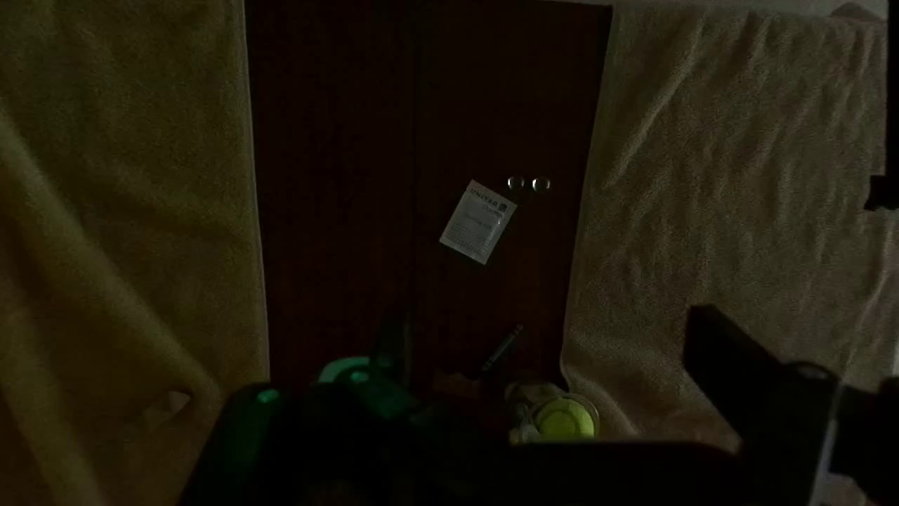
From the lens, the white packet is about 595 millimeters away.
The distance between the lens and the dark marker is 635 millimeters.
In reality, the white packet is 63 millimeters wide.
